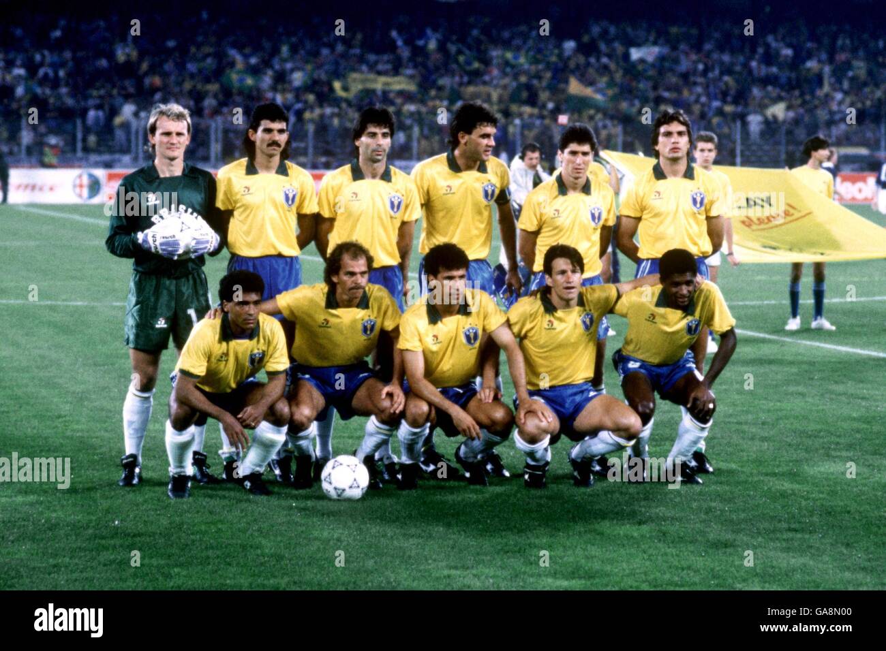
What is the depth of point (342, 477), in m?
6.055
